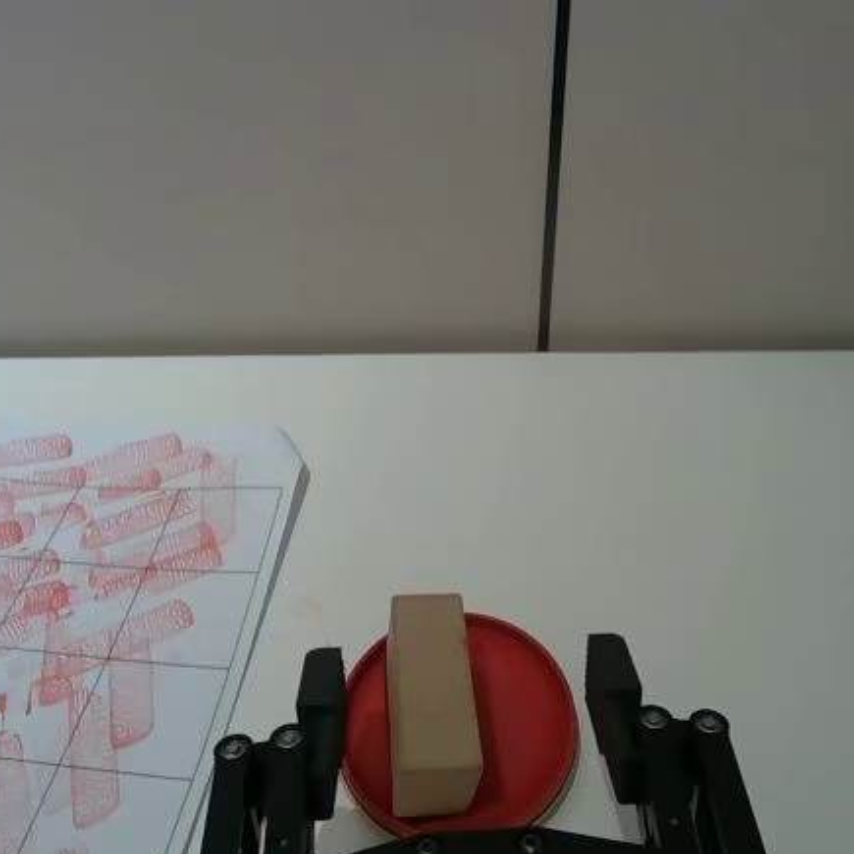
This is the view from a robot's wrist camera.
Question: Width of the stamp @ [430, 695] greater than 5.1 centimetres?
(A) No
(B) Yes
Answer: (A) No

Question: How big is the stamp @ [430, 695] along its longest side?
(A) 11.6 centimetres
(B) 5.3 centimetres
(C) 7.8 centimetres
(D) 3.6 centimetres
Answer: (B) 5.3 centimetres

Question: What's the camera's distance to the stamp @ [430, 695]?
(A) 37.2 centimetres
(B) 18.4 centimetres
(C) 9.1 centimetres
(D) 4.5 centimetres
Answer: (B) 18.4 centimetres

